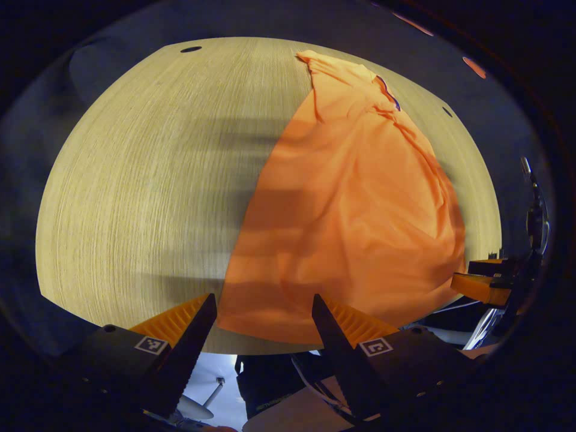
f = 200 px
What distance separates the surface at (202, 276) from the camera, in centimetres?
Looks like 16cm.
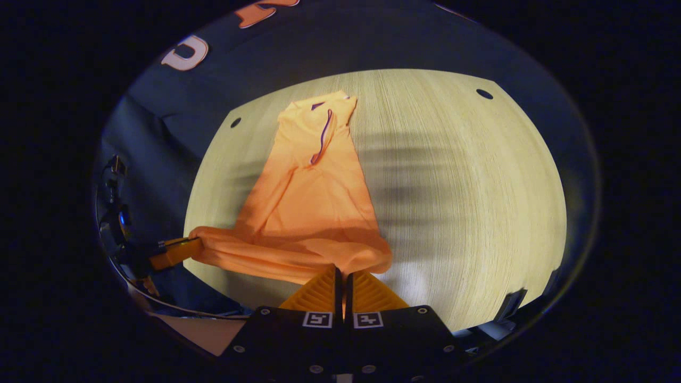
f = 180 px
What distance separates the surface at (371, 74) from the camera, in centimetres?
Looks like 39cm.
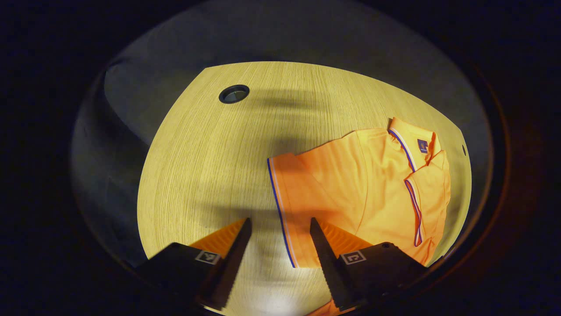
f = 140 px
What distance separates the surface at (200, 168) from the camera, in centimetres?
Looks like 20cm.
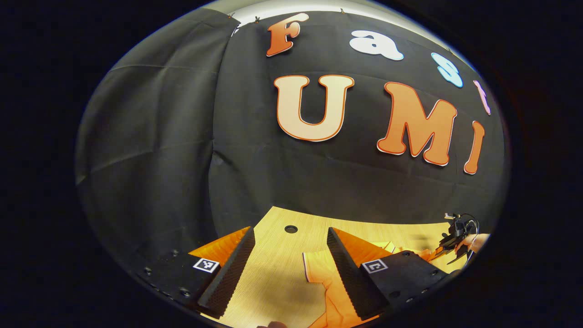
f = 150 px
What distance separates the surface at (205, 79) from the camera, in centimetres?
Looks like 47cm.
